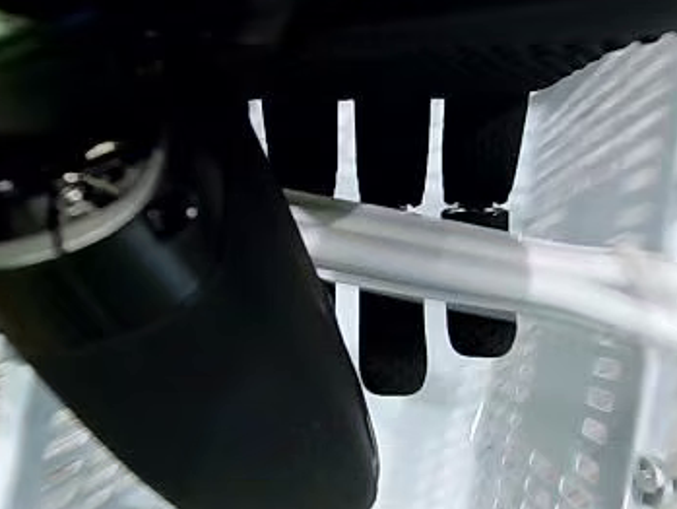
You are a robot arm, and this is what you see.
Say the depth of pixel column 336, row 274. Pixel column 336, row 274 sits about 11.0 centimeters away.
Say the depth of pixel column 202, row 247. Pixel column 202, row 247 sits about 6.3 centimeters away.
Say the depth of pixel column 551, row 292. Pixel column 551, row 292 sits about 13.9 centimeters away.
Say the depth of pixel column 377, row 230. Pixel column 377, row 230 sits about 10.7 centimeters away.
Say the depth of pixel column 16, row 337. Pixel column 16, row 337 sits about 6.2 centimeters away.
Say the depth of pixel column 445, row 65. Pixel column 445, row 65 sits about 6.4 centimeters away.
